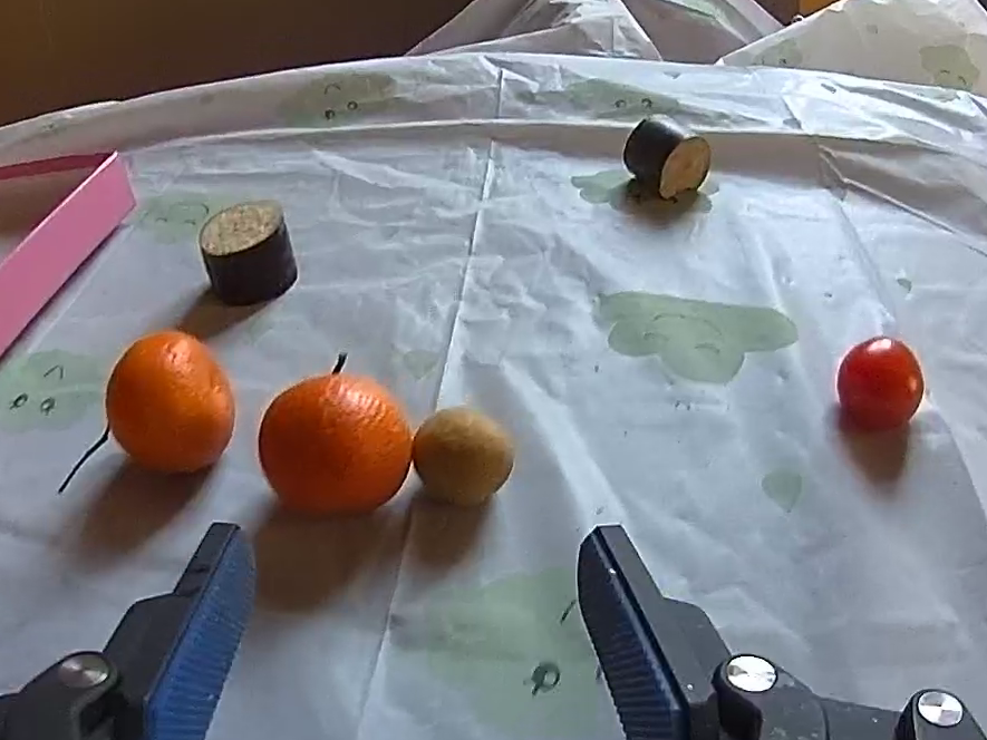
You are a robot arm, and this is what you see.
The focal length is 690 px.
Sweeping the red cherry tomato located at (880,386) closer to the small tan fruit located at (460,446): fingers go on which side of the red cherry tomato located at (880,386), right or left, in the camera view?
Answer:
Right
If the red cherry tomato located at (880,386) and the small tan fruit located at (460,446) were both pushed leftward across the camera's view, which of the small tan fruit located at (460,446) or the red cherry tomato located at (880,386) would be in the lead?
Answer:
The small tan fruit
